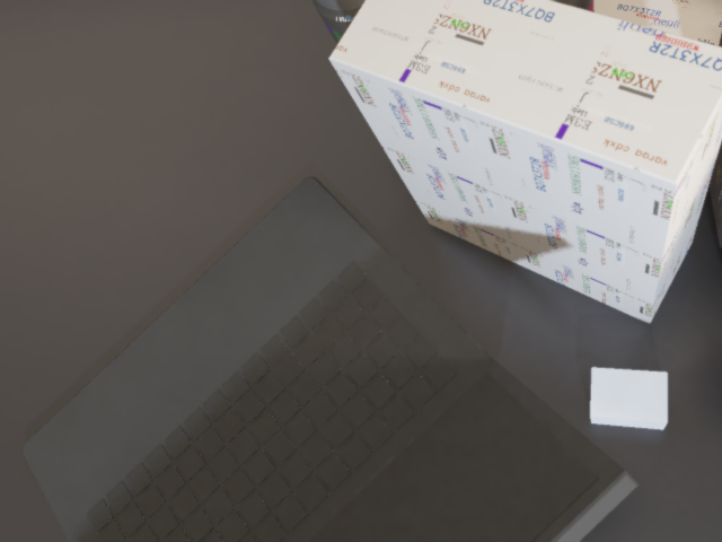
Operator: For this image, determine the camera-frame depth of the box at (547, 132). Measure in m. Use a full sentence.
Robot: The estimated depth of the box at (547, 132) from the camera is 0.277 m.
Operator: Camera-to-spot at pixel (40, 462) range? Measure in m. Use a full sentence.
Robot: The camera is separated from the spot at pixel (40, 462) by 0.533 m.
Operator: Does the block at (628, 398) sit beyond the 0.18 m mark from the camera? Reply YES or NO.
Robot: YES
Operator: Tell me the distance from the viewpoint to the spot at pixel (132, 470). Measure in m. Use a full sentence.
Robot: The z-distance from the camera to the spot at pixel (132, 470) is 0.505 m.
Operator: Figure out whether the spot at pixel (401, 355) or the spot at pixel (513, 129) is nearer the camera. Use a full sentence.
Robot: Of the two, the spot at pixel (513, 129) and the spot at pixel (401, 355), the one nearest the camera is the spot at pixel (513, 129).
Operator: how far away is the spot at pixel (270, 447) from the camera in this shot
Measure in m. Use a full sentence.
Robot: The picture puts the spot at pixel (270, 447) at a depth of 0.475 m.
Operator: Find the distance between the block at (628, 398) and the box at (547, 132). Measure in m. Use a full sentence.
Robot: In the real scene, the block at (628, 398) and the box at (547, 132) are separated by 0.189 m, point to point.
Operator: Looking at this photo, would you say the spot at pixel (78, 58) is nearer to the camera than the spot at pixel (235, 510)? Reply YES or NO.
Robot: NO
